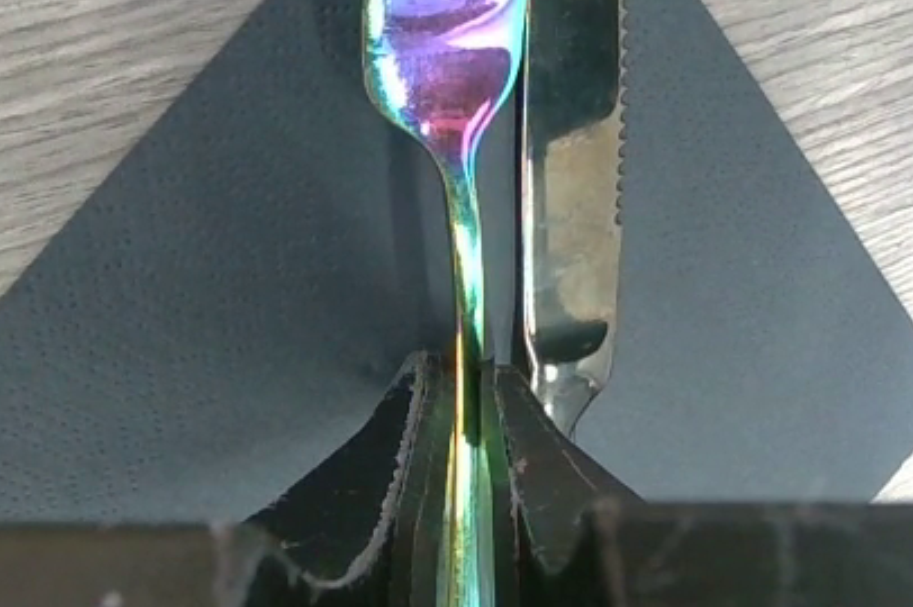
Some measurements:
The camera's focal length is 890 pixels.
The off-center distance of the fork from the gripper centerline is 0.002 meters to the left.
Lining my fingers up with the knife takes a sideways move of 0.018 meters to the right.
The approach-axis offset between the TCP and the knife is 0.029 meters.
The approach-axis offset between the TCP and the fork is 0.022 meters.
